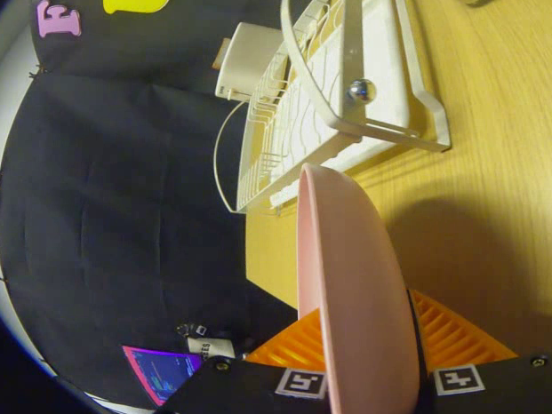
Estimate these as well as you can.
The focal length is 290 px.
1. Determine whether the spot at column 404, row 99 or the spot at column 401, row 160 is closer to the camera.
the spot at column 404, row 99
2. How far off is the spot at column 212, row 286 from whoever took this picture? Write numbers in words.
one hundred twenty-three centimetres
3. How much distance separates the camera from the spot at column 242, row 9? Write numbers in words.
sixty-eight centimetres
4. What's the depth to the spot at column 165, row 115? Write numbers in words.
one hundred nineteen centimetres
